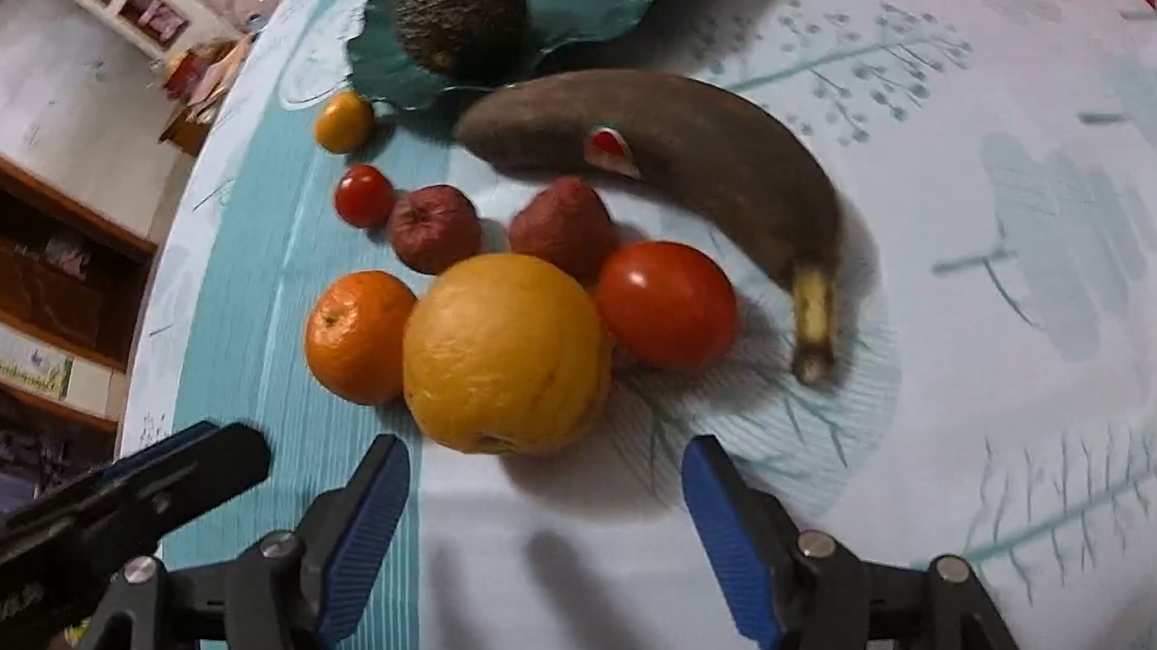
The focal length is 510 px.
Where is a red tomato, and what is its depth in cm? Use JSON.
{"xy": [665, 297], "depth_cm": 11.5}
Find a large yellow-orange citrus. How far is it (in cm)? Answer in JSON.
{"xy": [508, 350], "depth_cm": 10.9}
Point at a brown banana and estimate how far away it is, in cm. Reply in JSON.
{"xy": [683, 136], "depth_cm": 12.5}
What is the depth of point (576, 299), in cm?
11.9
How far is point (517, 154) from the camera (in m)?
0.17
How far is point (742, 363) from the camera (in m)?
0.13
